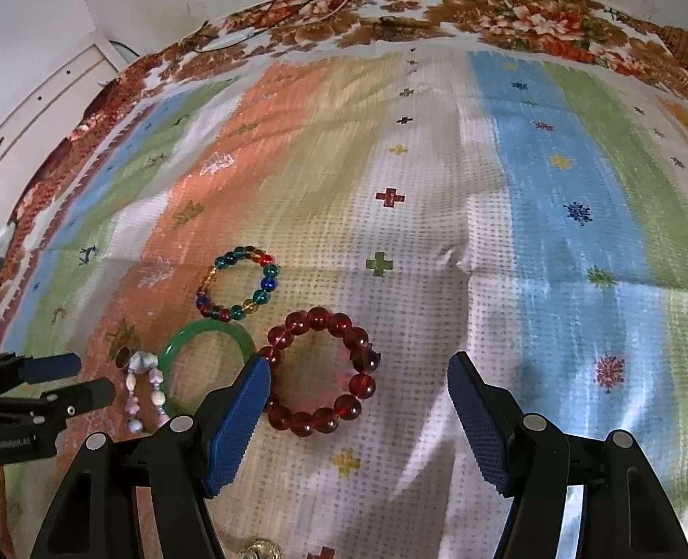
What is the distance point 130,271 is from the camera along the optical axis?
9.94 inches

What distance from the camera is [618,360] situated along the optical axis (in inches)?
5.06

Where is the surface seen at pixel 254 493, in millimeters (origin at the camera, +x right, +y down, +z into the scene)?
(-49, 112, 138)

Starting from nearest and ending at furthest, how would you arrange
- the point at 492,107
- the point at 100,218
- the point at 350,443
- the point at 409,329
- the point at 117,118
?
the point at 350,443
the point at 409,329
the point at 492,107
the point at 100,218
the point at 117,118

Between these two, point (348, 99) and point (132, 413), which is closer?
point (132, 413)

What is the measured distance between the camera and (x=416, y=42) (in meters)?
0.409

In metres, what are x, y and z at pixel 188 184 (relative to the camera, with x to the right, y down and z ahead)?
(-0.165, -0.100, 0.302)

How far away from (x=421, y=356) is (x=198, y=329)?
14.4 centimetres

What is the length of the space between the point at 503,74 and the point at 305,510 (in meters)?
0.480

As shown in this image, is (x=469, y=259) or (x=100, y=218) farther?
(x=100, y=218)

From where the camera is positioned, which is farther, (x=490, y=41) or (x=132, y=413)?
(x=490, y=41)

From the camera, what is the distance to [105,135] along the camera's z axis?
52.8cm

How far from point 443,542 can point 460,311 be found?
0.122 meters

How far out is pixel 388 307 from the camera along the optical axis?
17.9cm

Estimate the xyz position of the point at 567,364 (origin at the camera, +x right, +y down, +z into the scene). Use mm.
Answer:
(118, 45, 137)

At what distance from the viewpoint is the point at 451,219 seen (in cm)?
19.9

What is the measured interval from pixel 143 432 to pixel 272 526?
4.22 inches

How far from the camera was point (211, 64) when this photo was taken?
0.573 metres

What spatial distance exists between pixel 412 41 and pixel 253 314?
1.604ft

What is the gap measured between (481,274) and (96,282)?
0.340 m

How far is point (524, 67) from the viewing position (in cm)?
32.6

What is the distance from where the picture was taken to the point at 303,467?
14.2 centimetres

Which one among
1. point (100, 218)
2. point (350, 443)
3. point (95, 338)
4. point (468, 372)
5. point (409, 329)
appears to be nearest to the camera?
point (468, 372)
